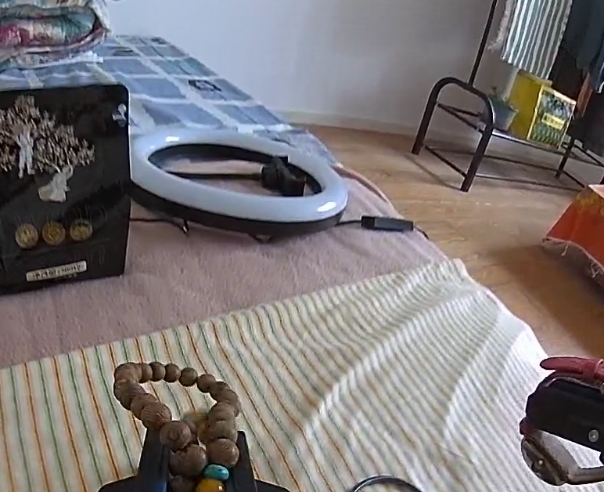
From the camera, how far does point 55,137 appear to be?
0.967 feet

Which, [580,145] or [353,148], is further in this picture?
[580,145]

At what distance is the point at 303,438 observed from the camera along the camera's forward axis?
10.67 inches

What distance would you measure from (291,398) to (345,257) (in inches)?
7.89

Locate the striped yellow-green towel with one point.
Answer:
(386, 392)

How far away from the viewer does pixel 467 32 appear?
207.8 centimetres

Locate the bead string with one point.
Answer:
(199, 471)

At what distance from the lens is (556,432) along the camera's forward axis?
0.177 m

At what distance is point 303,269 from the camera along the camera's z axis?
43.3 centimetres

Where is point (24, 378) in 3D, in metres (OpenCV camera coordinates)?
(-0.163, 0.077, 0.244)

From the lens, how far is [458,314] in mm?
436

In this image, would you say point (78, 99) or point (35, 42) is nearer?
point (78, 99)

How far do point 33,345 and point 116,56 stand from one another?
1.015 metres

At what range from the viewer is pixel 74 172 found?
0.306m

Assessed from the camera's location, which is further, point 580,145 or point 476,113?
point 580,145

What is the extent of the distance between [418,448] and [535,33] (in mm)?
2009

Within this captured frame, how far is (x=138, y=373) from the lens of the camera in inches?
4.98

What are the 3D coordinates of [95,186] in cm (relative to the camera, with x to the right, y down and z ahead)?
(-14.1, -4.5, 31.3)

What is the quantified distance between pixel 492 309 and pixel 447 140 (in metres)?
1.993
